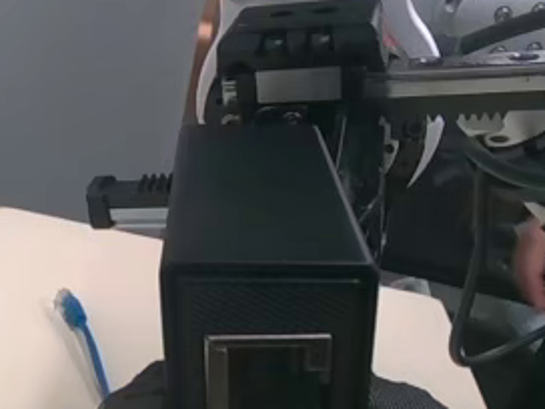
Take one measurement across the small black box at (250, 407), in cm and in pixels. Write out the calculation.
Physical size: about 1.9 cm
Opposite edges: (171, 407), (365, 407)
Apparent size = 365 - 171 = 194 px
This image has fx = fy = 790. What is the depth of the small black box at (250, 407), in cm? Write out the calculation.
Distance = focal length * physical size / apparent size = 790 * 1.9 / 194 = 7.7 cm
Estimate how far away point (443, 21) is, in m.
0.263
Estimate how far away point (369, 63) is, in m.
0.165
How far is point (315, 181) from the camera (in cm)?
9.8
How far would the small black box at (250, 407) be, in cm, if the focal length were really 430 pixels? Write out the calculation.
Distance = focal length * physical size / apparent size = 430 * 1.9 / 194 = 4.2 cm
